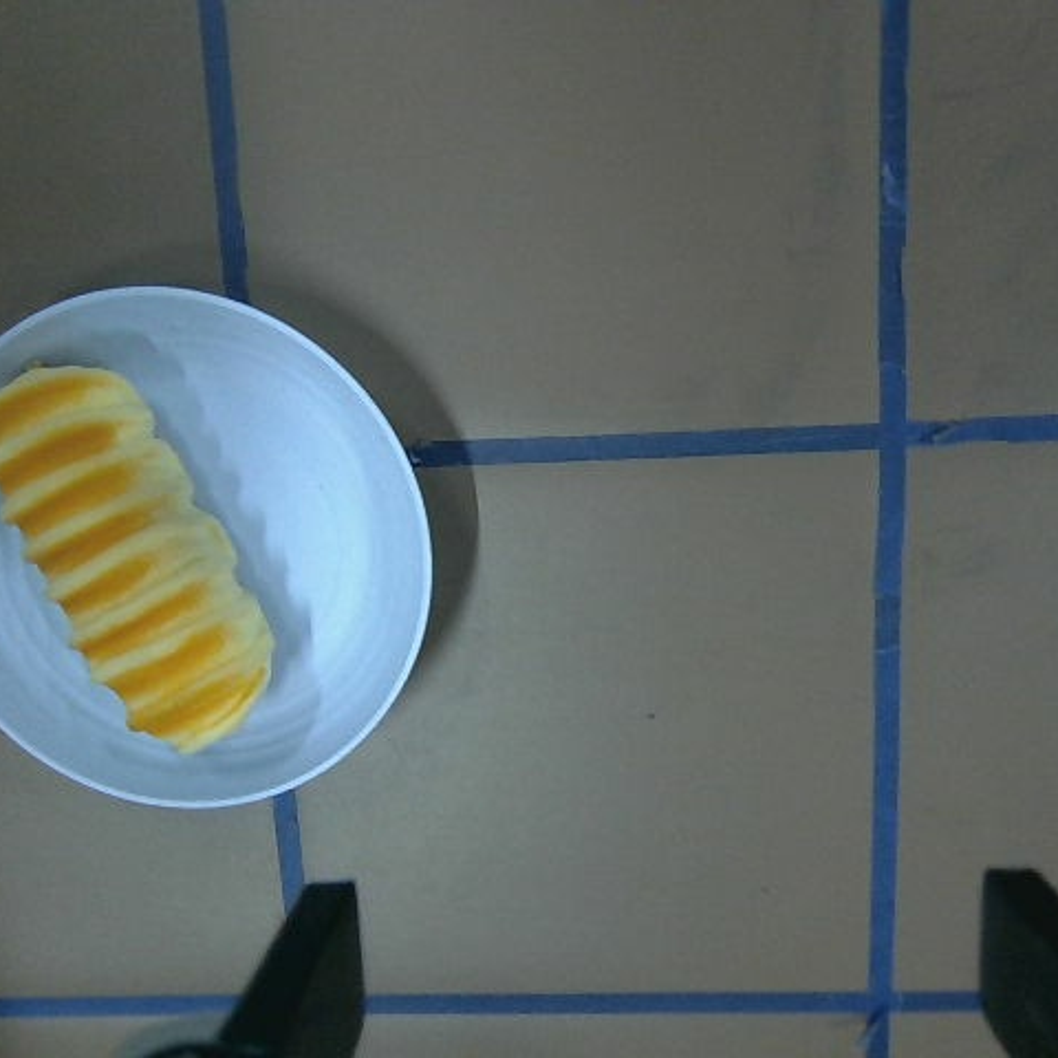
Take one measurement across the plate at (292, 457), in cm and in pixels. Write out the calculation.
Real span ≈ 19.7 cm
Opposite edges: (171, 289), (171, 805)
Apparent span = 805 − 289 = 516 px
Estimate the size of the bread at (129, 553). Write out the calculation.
Real span ≈ 14.8 cm
Opposite edges: (27, 371), (230, 732)
Apparent span = √((230 − 27)² + (732 − 371)²) = 414 px
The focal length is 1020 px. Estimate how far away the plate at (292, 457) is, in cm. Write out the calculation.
Depth = focal length × real span / apparent span = 1020 × 19.7 / 516 = 38.9 cm
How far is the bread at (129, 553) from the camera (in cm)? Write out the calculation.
Depth = focal length × real span / apparent span = 1020 × 14.8 / 414 = 36.5 cm
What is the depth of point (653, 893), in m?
0.426
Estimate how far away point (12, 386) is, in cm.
36.2
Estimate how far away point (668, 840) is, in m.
0.421
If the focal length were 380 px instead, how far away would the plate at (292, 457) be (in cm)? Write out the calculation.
Depth = focal length × real span / apparent span = 380 × 19.7 / 516 = 14.5 cm
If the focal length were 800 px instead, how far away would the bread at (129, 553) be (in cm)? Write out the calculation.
Depth = focal length × real span / apparent span = 800 × 14.8 / 414 = 28.6 cm
